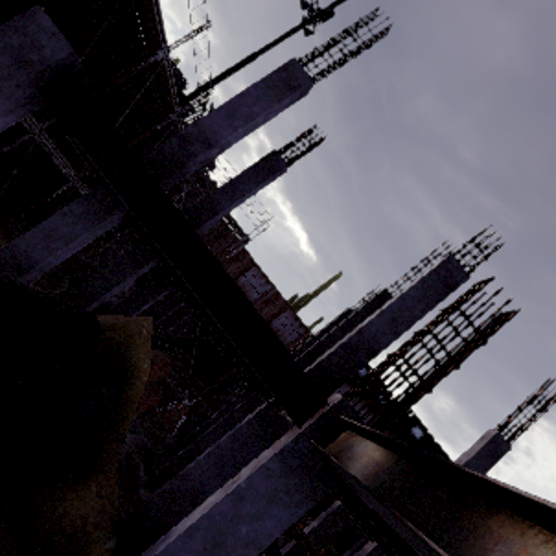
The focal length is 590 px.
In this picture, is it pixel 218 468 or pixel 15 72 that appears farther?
pixel 218 468

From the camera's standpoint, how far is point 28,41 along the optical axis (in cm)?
608

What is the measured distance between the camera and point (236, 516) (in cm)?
553

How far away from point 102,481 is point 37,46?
7.13 metres

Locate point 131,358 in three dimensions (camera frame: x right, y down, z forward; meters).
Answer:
(-2.83, 1.58, 11.93)

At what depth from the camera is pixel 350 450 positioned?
16.3 feet

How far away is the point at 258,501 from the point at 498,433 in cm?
1224

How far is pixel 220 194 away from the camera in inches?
641

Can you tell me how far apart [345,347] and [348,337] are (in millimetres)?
184

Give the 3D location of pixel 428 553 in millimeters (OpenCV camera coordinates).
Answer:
(654, 1186, 2516)

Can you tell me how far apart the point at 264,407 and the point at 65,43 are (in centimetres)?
678

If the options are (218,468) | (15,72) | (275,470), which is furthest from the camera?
(218,468)

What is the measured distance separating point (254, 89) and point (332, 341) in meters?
7.23

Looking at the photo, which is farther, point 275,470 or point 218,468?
point 218,468

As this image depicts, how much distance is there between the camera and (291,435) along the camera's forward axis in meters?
5.89

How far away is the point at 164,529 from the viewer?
33.4ft

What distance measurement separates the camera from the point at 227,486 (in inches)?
233

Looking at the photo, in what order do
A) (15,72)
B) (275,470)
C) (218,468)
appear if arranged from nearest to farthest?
1. (275,470)
2. (15,72)
3. (218,468)

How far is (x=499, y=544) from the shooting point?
7.29 feet

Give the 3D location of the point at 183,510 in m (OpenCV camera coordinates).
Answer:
(-1.56, 3.95, 10.24)

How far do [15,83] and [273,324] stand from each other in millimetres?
37480

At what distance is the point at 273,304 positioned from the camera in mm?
43241
